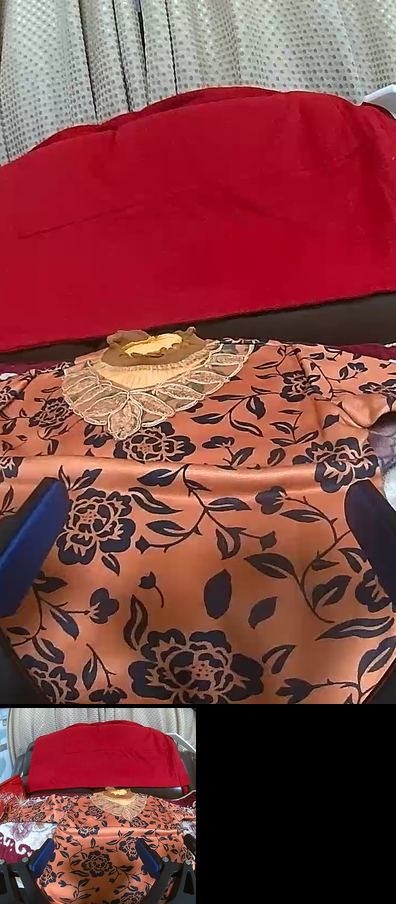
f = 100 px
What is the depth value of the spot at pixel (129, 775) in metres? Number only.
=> 0.515
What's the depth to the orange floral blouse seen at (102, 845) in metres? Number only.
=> 0.236
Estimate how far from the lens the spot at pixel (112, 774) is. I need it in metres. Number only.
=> 0.530
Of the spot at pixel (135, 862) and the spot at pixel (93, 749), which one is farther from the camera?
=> spot at pixel (93, 749)
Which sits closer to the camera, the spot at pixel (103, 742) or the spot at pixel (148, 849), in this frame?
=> spot at pixel (148, 849)
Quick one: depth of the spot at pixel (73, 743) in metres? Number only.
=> 0.545
